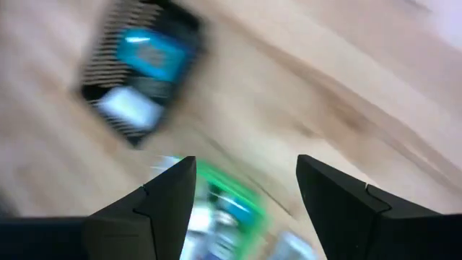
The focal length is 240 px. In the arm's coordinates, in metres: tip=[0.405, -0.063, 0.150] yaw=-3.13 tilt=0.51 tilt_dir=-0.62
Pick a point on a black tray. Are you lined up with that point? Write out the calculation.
Black tray: at (159, 15)
Spot straight below the gripper: (300, 137)
Offset right in the image: about -0.152 m
Offset up in the image: about 0.138 m
Image right, in the arm's axes = (cos(yaw), sin(yaw)) = (cos(-3.13), sin(-3.13)) = (-1.000, -0.012)
Image up, in the arm's axes = (-sin(yaw), cos(yaw)) = (0.012, -1.000)
Move = offset right * image right + offset up * image up = -0.152 * (-1.000, -0.012) + 0.138 * (0.012, -1.000) = (0.154, -0.136) m
Goal = tip + move = (0.405, -0.063) + (0.154, -0.136) = (0.559, -0.199) m
Length of the move = sqrt(0.154^2 + (-0.136)^2) = 0.205 m
Lined up (within 0.02 m)? 0.205 >= 0.02, so no
